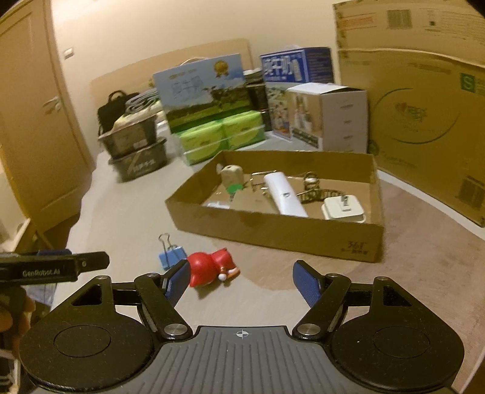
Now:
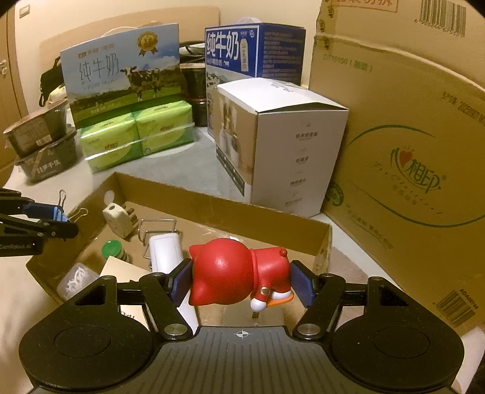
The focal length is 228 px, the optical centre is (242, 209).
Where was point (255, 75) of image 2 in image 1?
[307, 81]
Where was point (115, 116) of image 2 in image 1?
[203, 123]
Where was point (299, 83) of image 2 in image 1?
[334, 83]
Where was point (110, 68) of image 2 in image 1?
[195, 86]
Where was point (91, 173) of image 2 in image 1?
[188, 166]
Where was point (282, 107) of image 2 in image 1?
[331, 91]
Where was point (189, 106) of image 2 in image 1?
[259, 113]
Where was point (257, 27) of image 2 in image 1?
[301, 51]
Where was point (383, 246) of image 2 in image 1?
[411, 169]
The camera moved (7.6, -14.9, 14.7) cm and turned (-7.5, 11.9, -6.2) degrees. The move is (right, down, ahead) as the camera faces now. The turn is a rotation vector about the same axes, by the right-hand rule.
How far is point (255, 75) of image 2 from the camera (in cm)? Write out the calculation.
Same point in image 1: (307, 81)
Lens distortion: too large to triangulate
Depth ≈ 30.2 cm
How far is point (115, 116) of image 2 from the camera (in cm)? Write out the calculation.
Same point in image 1: (203, 123)
Lens distortion: too large to triangulate
Depth ≈ 43.0 cm
